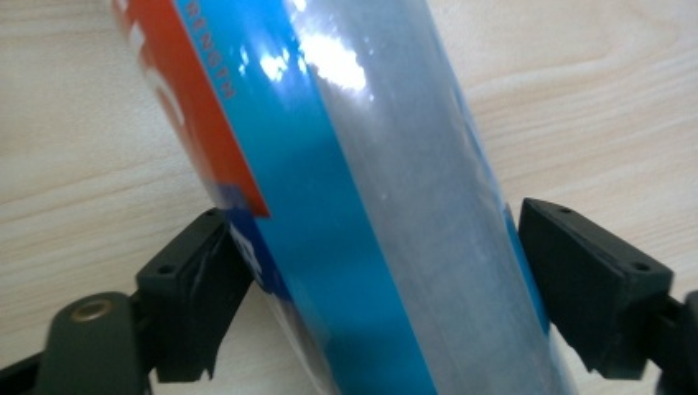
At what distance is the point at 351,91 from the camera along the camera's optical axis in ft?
0.19

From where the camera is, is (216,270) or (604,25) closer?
(216,270)

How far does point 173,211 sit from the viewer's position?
10.7 centimetres

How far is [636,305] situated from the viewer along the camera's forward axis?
0.208 feet

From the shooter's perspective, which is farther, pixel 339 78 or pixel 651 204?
pixel 651 204

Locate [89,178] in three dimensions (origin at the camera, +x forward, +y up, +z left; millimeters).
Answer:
(102, 6, 74)

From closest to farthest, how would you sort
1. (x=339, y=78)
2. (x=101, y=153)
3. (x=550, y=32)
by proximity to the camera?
(x=339, y=78) → (x=101, y=153) → (x=550, y=32)

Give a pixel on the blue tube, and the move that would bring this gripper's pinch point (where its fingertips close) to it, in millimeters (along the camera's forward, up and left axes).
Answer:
[346, 214], offset (-54, 5, 10)

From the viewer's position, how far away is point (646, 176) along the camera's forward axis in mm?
139

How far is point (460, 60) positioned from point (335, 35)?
7.5cm

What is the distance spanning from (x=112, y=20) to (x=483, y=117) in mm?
116

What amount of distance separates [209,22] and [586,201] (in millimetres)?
140

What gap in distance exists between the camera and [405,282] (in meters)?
0.06

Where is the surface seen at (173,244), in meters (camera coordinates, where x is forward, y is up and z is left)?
(0.072, -0.009, 0.036)

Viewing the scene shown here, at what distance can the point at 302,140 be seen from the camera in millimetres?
58

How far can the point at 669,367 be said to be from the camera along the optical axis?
6.1cm

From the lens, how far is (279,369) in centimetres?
11.8

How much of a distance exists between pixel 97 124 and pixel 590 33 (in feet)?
0.54
